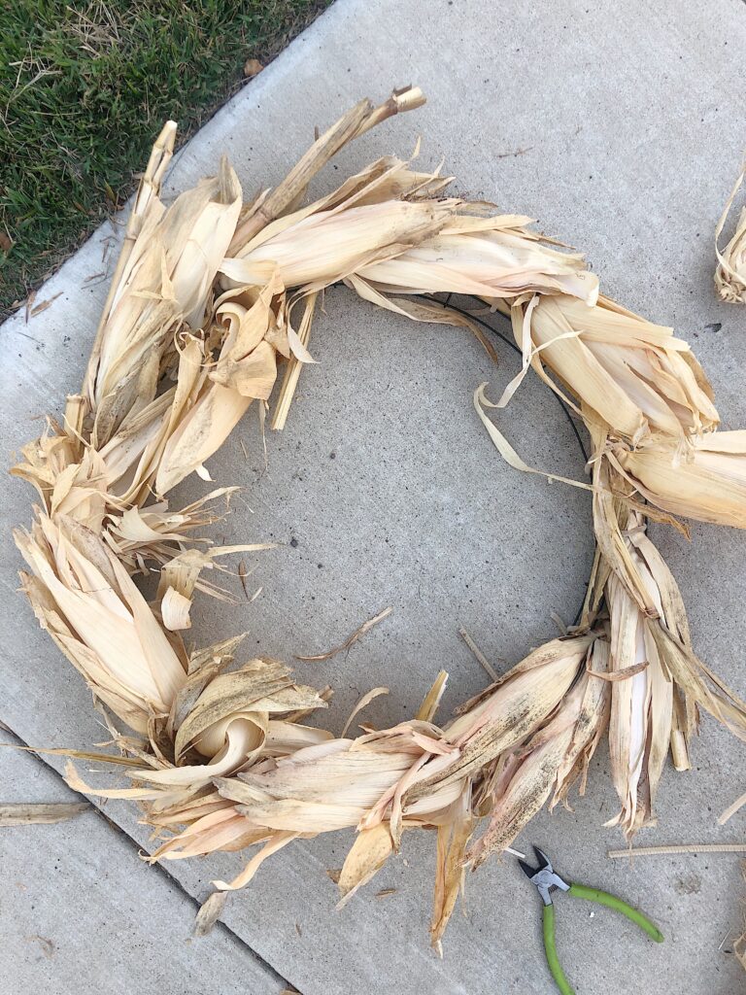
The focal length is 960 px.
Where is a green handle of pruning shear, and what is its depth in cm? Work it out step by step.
Position in the image: (617, 908)
Endpoints: (571, 884), (662, 935)
Apparent size = sqrt((662 - 571)^2 + (935 - 884)^2) = 104 px
True size ≈ 10.5 cm
Depth = focal length * true size / apparent size = 960 * 10.5 / 104 = 96.9 cm
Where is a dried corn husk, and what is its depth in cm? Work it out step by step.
Position in the image: (159, 296)
Endpoints: (95, 438), (226, 161)
Apparent size = sqrt((226 - 95)^2 + (438 - 161)^2) = 306 px
True size ≈ 28.8 cm
Depth = focal length * true size / apparent size = 960 * 28.8 / 306 = 90.4 cm
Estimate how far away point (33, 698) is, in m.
0.991
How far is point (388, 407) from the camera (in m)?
0.969
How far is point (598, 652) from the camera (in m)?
0.934
